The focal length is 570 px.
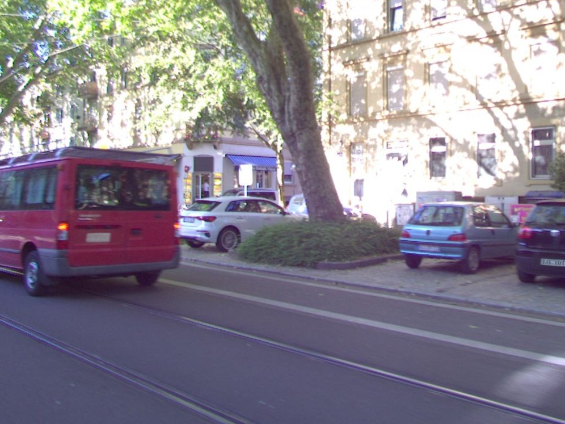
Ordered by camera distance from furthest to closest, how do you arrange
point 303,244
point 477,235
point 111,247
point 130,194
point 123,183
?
point 303,244 → point 477,235 → point 130,194 → point 123,183 → point 111,247

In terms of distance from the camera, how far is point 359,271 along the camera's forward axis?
37.4 ft

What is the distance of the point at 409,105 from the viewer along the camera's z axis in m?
25.0

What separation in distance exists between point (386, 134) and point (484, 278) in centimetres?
1666

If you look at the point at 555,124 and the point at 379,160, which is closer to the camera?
the point at 555,124

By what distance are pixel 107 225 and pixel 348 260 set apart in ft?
17.7

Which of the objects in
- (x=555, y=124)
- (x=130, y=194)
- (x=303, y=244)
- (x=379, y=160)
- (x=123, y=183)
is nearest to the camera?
(x=123, y=183)

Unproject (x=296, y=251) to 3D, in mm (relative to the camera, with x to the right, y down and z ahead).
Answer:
(325, 806, 12262)

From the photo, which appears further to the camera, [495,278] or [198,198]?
[495,278]

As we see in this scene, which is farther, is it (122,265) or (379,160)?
(379,160)

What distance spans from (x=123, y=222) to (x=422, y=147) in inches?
727

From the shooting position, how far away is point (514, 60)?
21.0m

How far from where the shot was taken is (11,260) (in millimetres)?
9417

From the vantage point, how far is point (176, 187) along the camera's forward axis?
881cm

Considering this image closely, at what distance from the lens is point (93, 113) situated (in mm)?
51160

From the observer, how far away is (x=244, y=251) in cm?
1347

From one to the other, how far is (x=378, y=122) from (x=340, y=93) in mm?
2995

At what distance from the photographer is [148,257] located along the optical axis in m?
8.36

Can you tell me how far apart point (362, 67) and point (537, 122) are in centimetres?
957

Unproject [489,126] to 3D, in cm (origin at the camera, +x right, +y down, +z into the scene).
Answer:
(835, -334, 2180)

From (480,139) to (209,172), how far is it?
71.0 ft

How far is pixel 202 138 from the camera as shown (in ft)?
127

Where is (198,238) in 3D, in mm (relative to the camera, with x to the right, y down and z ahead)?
(-1268, 387, 9015)
